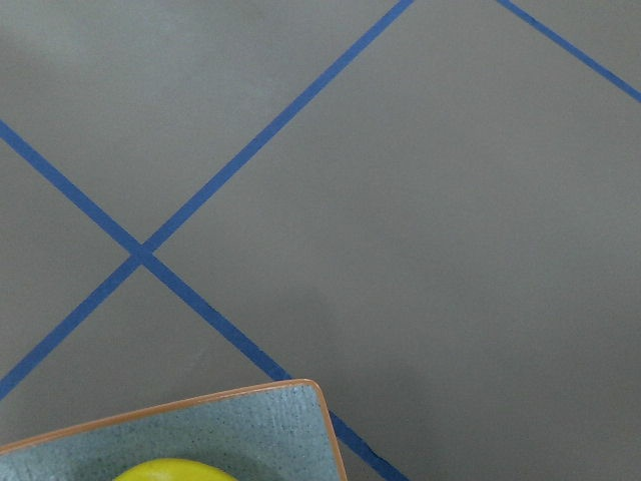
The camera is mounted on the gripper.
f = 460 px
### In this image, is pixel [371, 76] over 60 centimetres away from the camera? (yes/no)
no

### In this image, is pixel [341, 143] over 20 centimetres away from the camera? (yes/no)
yes

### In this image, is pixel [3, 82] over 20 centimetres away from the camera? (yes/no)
yes

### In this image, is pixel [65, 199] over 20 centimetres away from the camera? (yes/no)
yes

